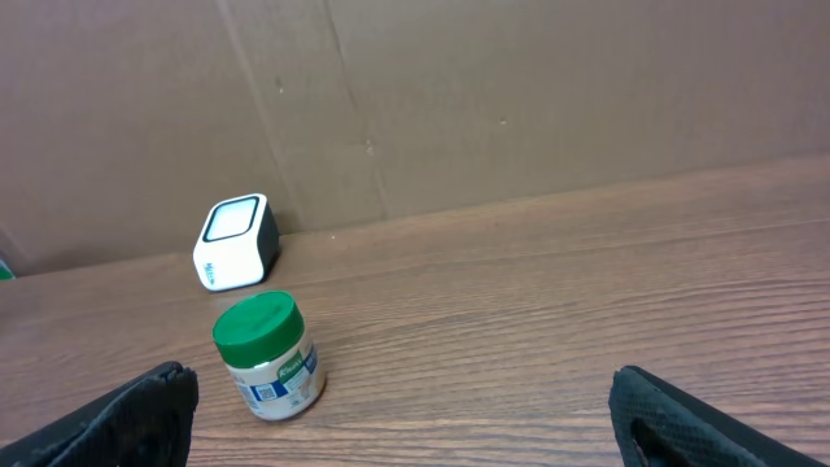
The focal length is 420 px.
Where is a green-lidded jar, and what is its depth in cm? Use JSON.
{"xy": [263, 343], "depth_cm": 30.3}
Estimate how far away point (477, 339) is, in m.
0.370
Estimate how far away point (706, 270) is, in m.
0.380
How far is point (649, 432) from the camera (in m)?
0.080
